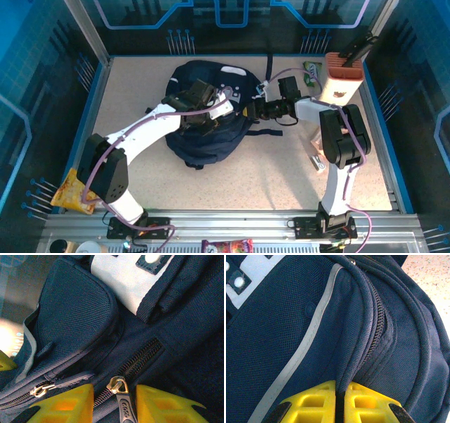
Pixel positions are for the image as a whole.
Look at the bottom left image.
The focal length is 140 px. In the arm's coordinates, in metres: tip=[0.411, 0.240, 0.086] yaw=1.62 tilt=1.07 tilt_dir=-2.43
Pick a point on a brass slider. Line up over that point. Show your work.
Brass slider: pixel (117, 384)
Spot straight below the gripper: (114, 391)
Error right in the picture ≈ 0.011 m
Error up in the picture ≈ 0.004 m
Picture right, in the arm's axes = (cos(yaw), sin(yaw)) = (cos(1.62), sin(1.62)) = (-0.049, 0.999)
Picture up, in the arm's axes = (-sin(yaw), cos(yaw)) = (-0.999, -0.049)
Move = error right * picture right + error up * picture up = 0.011 * (-0.049, 0.999) + 0.004 * (-0.999, -0.049) = (-0.005, 0.011) m
Target = tip + move = (0.411, 0.240) + (-0.005, 0.011) = (0.406, 0.251) m
Distance to move = sqrt((-0.005)^2 + 0.011^2) = 0.012 m
Lined up before moving (within 0.02 m)? 0.012 < 0.02, so yes
